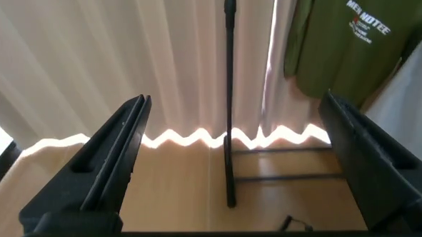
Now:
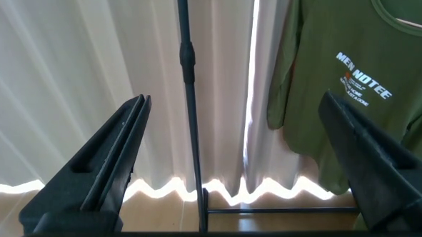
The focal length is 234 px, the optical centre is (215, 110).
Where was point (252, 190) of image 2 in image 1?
[267, 135]
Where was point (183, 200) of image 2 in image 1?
[209, 147]
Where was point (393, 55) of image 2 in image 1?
out of view
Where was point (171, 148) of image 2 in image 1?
[198, 100]
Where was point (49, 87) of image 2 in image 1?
[99, 43]
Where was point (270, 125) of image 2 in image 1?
[286, 74]
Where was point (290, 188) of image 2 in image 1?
[300, 133]
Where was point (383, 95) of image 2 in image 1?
[383, 31]
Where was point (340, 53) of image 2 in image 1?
[350, 1]
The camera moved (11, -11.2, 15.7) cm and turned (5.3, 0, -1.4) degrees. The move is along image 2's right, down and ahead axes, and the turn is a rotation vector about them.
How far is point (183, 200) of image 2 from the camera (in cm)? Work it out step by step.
Same point in image 1: (209, 147)
Lens distortion: small
Corrected for the turn = (209, 147) rotated by (-5.3, 0, 1.4) degrees = (208, 169)
Shift in y = 169 - 200 = -31 px
Pixels from centre = 169 - 110 = 59 px
Depth = (focal length * move down - pixels from centre * move ahead) / shift = (234 * (-11.2) - 59 * 15.7) / (-31) = (-2620.8 - 926.3) / (-31) = -3547.1 / (-31) = 114.4 cm
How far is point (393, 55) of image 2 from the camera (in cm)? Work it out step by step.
Same point in image 1: out of view, so can't triangulate
Estimated depth ~ 44.2 cm
